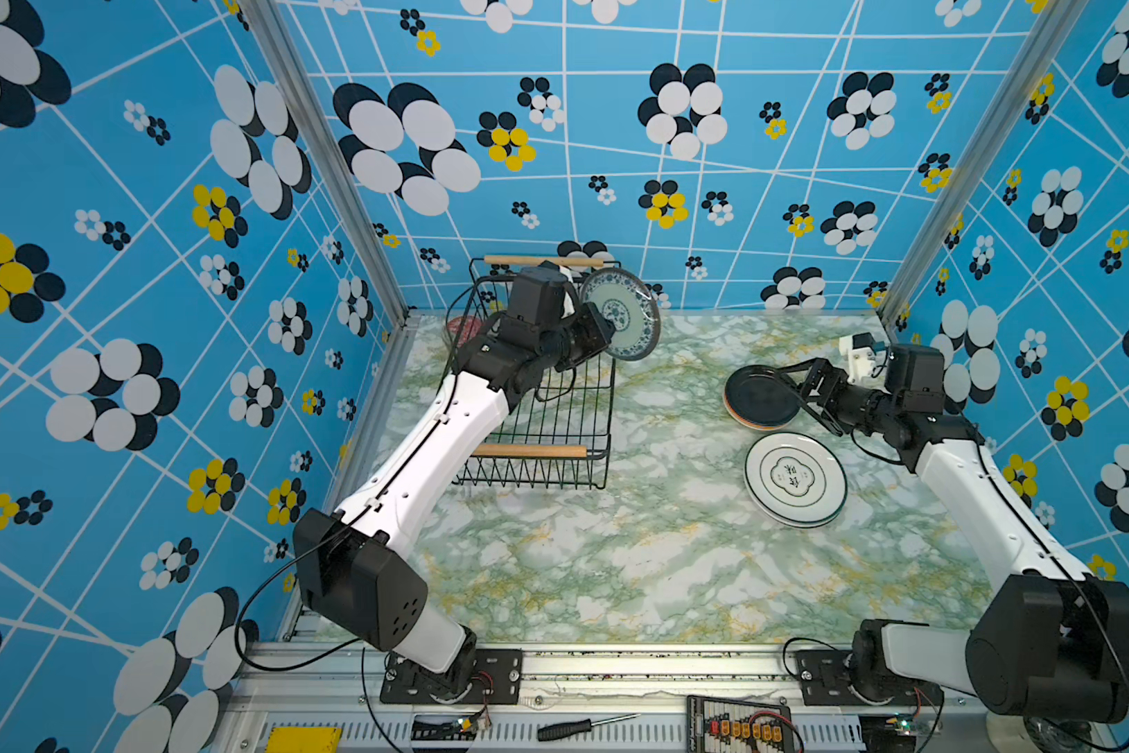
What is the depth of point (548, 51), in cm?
82.8
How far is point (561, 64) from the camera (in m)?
0.850
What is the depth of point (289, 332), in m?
0.860
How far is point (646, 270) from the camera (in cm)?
117.0
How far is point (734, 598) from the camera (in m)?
0.825
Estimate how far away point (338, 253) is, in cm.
101.3
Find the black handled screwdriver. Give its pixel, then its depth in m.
(579, 725), 0.712 m
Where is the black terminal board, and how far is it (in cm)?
(716, 723), 70.2 cm
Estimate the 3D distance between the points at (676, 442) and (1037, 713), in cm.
64.3
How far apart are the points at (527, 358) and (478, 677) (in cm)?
51.2
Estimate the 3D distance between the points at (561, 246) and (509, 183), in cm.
17.9
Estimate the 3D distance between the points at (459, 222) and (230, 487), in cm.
62.7
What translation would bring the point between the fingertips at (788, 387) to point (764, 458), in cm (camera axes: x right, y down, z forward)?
-0.2, 14.0, 12.1
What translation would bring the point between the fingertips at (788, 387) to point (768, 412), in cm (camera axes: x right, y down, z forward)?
2.4, 6.0, 18.2
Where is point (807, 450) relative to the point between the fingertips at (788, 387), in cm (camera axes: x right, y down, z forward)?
7.8, 12.5, 12.5
